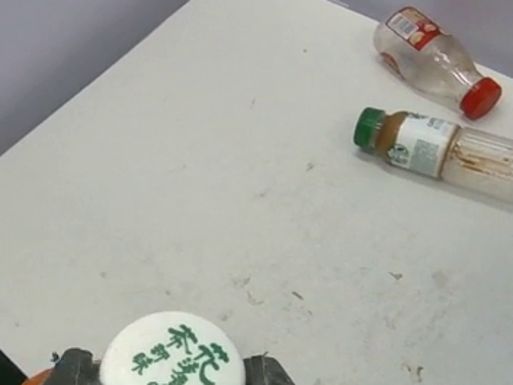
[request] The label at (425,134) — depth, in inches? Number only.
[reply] 23.4
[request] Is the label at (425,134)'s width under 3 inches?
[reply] yes
